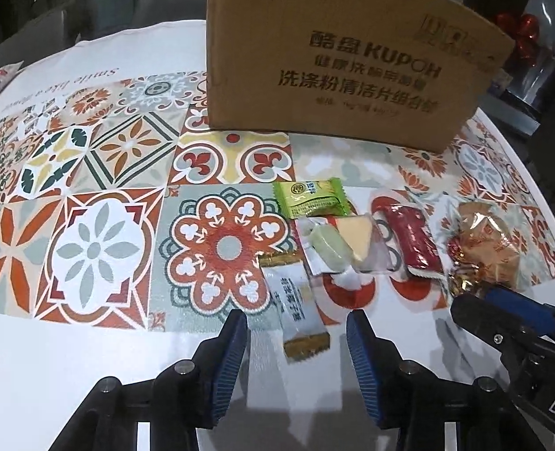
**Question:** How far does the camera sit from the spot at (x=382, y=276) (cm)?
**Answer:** I'd estimate 15.6 cm.

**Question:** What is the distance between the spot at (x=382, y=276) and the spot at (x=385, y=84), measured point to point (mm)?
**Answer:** About 141 mm.

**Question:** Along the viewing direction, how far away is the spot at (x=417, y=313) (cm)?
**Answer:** About 14.4 cm.

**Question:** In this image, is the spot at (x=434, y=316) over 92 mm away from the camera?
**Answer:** yes

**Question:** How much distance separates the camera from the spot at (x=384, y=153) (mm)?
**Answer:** Roughly 223 mm.

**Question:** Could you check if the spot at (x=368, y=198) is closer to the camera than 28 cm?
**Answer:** yes

